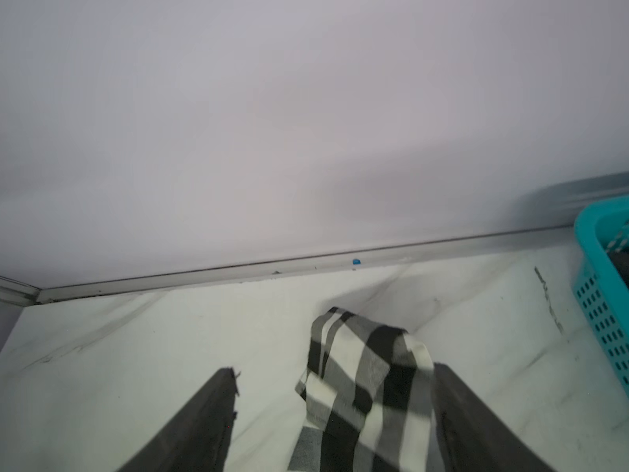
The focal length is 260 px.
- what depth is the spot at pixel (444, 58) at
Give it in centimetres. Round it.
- Maybe 17 centimetres.
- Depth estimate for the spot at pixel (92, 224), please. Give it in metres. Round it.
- Roughly 0.36 metres from the viewpoint.
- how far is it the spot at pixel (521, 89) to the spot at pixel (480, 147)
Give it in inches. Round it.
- They're about 2 inches apart.
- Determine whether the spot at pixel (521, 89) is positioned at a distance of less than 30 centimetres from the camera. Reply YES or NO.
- YES
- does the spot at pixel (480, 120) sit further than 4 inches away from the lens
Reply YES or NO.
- YES
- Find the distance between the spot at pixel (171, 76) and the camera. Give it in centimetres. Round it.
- The depth is 19 centimetres.
